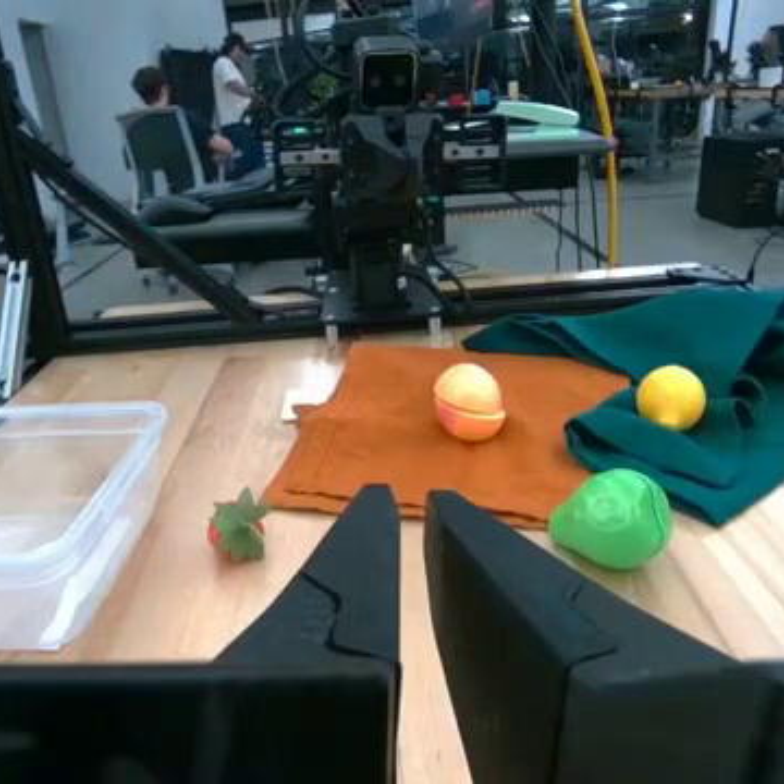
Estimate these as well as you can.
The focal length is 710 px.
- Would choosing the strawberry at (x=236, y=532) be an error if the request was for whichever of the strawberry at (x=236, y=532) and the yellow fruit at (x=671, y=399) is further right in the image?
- yes
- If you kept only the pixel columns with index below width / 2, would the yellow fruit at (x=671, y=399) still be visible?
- no
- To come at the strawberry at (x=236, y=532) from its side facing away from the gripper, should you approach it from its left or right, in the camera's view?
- left
